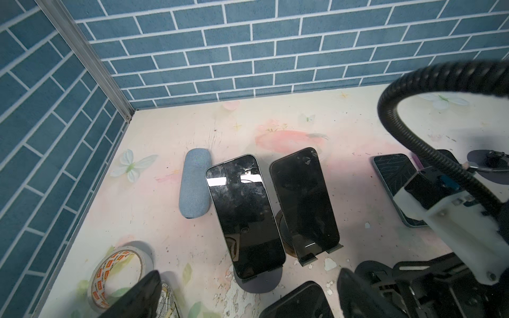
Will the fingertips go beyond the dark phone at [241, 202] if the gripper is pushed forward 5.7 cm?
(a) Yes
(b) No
b
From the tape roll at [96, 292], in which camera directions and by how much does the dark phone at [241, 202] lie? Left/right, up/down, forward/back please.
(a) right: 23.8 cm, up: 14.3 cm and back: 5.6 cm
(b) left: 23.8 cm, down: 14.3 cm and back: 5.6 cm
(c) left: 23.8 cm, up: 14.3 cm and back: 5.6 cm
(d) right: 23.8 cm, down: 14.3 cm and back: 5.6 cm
a
